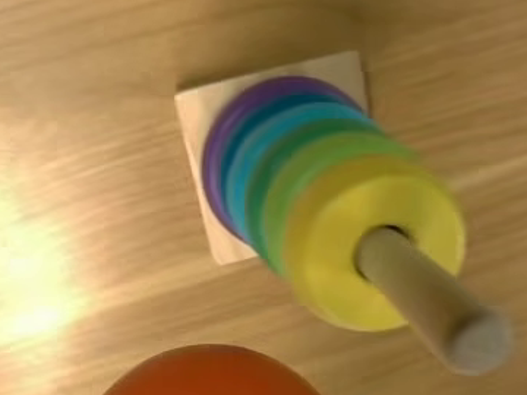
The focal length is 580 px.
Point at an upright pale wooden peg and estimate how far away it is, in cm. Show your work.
Pixel: (434, 300)
Opposite edges: (411, 326), (452, 277)
Size in the image = sqrt((452 - 411)**2 + (326 - 277)**2) = 64 px
Real size ~ 1.3 cm
Depth = focal length * real size / size in the image = 580 * 1.3 / 64 = 11.8 cm
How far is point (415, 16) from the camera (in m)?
0.267
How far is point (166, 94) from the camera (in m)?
0.268
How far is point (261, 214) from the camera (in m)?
0.180
